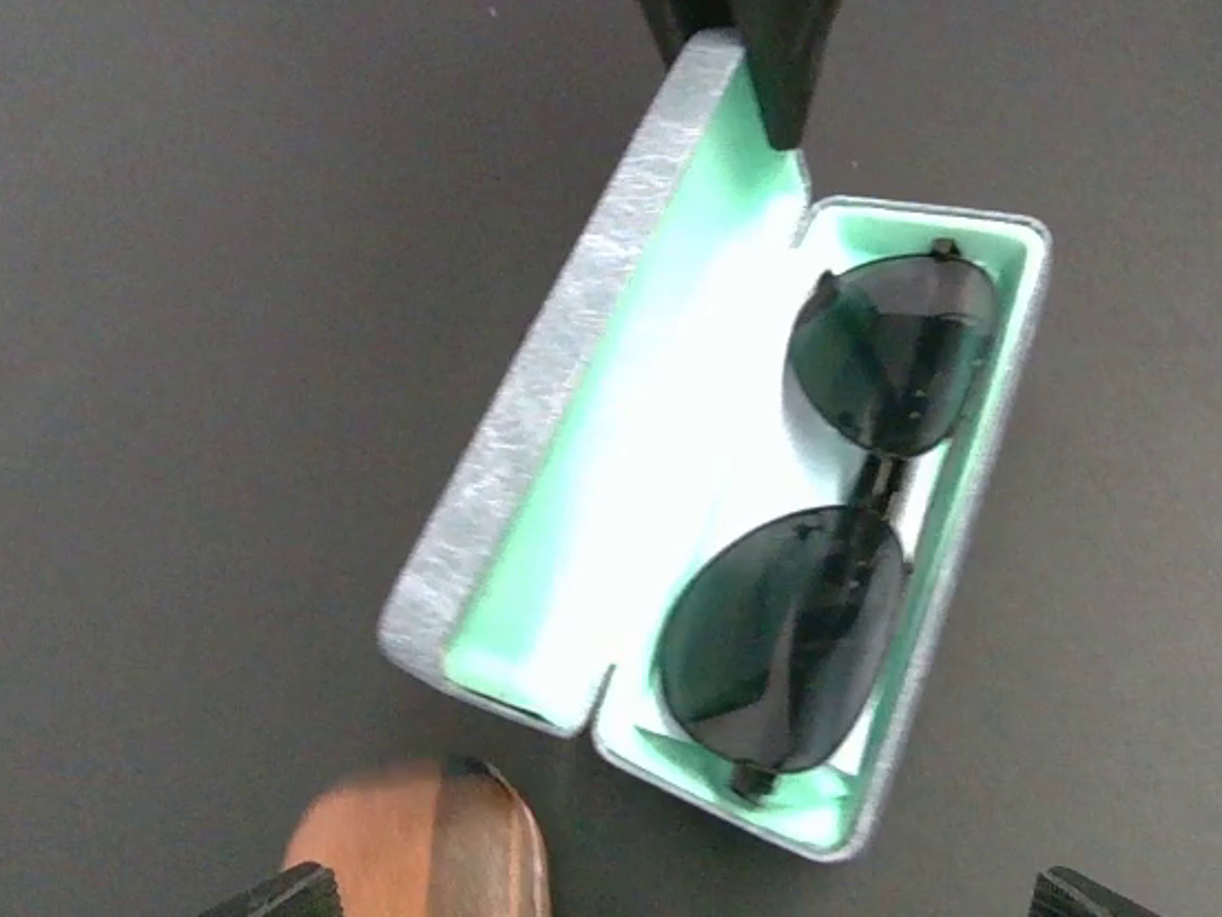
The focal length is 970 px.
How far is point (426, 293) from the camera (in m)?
0.349
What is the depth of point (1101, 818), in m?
0.211
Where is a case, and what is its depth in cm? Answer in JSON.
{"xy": [647, 446], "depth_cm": 22.1}
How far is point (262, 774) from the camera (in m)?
0.271
